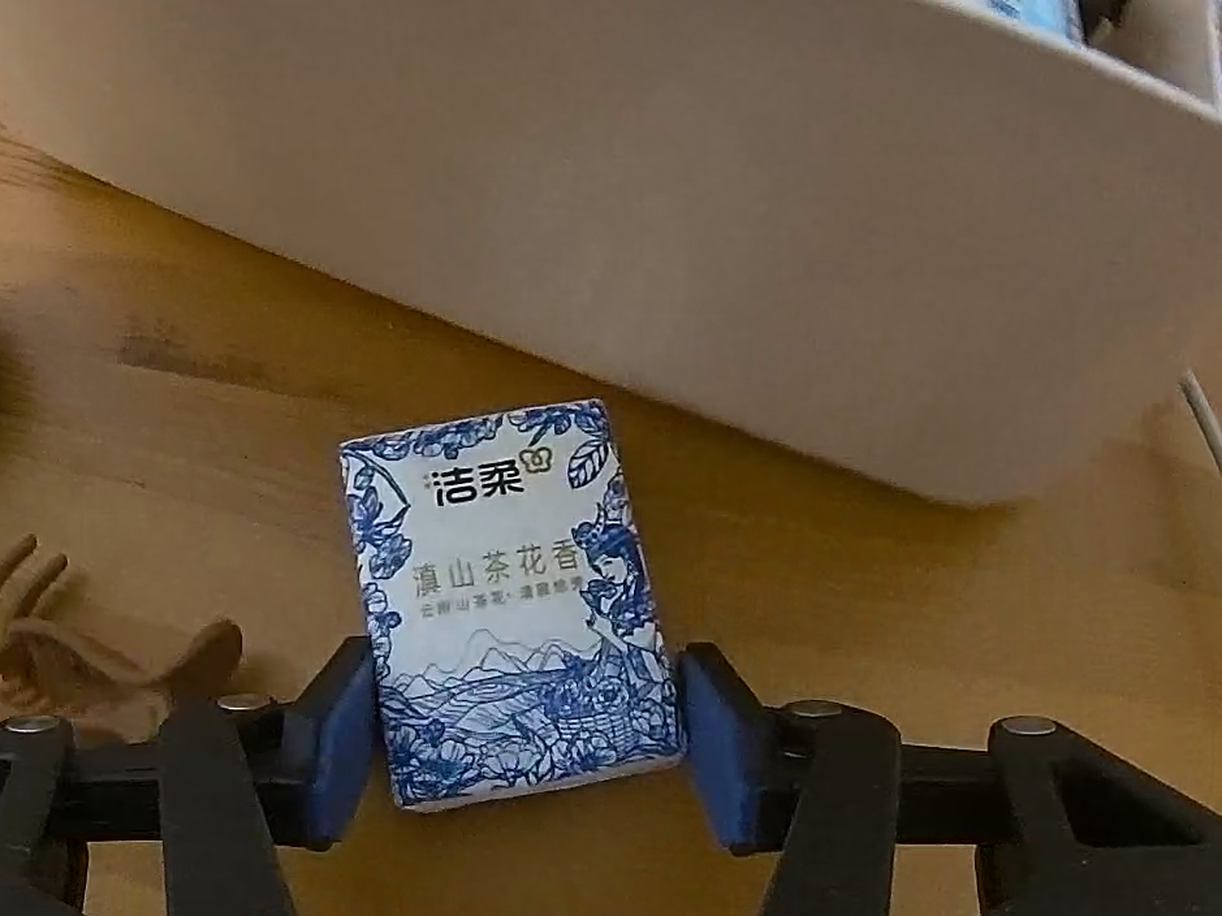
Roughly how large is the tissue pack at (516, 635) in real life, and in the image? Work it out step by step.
True size ≈ 6.5 cm
Endpoints: (479, 417), (543, 791)
Apparent size = √((543 - 479)² + (791 - 417)²) = 379 px
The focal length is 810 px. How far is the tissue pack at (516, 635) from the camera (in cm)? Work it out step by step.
Depth = focal length × true size / apparent size = 810 × 6.5 / 379 = 13.9 cm
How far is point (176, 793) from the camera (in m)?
0.073
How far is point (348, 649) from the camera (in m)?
0.125
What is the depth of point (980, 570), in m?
0.157
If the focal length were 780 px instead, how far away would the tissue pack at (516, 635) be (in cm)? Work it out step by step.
Depth = focal length × true size / apparent size = 780 × 6.5 / 379 = 13.4 cm
